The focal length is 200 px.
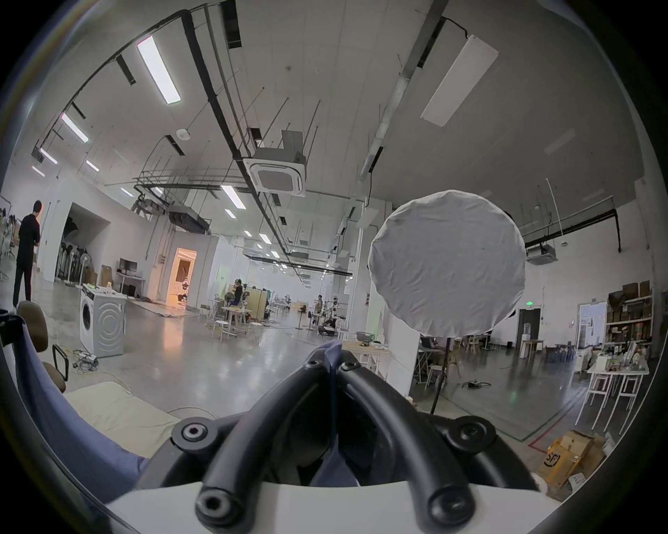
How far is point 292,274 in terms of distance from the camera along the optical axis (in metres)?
7.81

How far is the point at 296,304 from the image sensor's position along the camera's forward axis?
7541 mm

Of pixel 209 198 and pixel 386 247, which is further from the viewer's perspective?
pixel 209 198

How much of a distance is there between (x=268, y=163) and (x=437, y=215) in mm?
2874

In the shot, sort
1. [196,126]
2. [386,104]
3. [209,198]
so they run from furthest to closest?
[209,198]
[196,126]
[386,104]

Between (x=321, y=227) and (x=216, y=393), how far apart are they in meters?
7.02

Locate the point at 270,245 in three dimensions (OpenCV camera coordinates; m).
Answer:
(-2.593, -0.887, 7.798)

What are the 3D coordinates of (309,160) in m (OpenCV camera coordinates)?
(-0.689, -2.997, 4.979)

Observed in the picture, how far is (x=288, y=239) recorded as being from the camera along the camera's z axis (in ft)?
27.74

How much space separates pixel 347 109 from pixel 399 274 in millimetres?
4035

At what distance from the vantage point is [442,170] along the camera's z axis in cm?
421.8

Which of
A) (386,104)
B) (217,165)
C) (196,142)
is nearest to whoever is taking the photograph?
(386,104)

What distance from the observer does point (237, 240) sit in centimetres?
741.5

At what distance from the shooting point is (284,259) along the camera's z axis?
7990 millimetres

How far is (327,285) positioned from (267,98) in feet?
21.93

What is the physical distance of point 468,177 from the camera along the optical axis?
406.5 centimetres

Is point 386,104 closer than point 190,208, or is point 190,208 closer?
point 386,104

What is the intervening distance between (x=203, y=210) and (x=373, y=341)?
7.49m

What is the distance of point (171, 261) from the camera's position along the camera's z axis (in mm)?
5814

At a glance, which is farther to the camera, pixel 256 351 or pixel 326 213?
pixel 326 213

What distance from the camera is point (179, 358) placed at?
8.284ft

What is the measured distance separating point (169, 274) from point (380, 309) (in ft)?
23.98

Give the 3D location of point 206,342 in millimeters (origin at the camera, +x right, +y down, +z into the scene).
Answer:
(-2977, 1763, 3754)
